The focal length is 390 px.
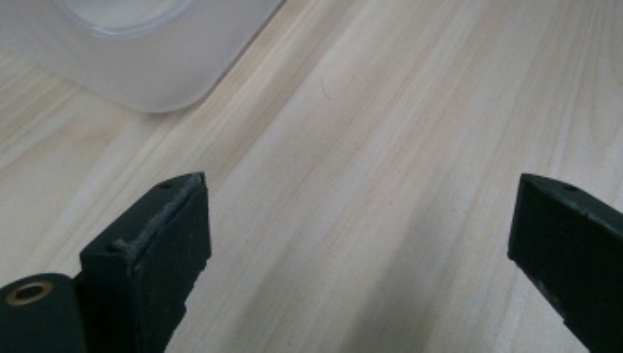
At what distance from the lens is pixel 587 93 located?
0.16 meters

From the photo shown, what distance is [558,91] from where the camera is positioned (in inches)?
6.44

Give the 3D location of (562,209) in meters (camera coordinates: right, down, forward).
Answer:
(0.047, 0.006, 0.071)

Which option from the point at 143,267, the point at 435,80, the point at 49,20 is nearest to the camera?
the point at 143,267

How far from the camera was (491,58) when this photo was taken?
172mm

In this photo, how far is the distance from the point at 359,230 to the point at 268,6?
0.345 ft

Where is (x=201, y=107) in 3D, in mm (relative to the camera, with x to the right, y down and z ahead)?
(-44, -28, 161)

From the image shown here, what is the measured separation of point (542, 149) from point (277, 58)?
115 mm

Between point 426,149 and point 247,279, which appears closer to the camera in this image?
point 247,279

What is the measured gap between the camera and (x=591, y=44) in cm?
17.6

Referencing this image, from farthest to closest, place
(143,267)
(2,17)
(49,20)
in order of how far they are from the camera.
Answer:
(2,17) > (49,20) > (143,267)

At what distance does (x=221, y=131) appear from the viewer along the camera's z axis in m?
0.16

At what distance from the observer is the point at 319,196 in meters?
0.14

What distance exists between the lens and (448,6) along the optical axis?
187 mm

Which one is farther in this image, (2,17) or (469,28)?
(469,28)

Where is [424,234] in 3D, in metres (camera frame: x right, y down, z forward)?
(0.040, 0.020, 0.136)

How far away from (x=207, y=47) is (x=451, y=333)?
0.407 ft

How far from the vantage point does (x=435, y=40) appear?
0.18 m

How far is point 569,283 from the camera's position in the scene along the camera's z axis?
0.08 metres

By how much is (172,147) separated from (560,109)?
15.8 centimetres

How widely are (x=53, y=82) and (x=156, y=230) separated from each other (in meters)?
0.14

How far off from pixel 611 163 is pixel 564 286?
100mm

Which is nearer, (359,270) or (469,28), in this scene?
(359,270)
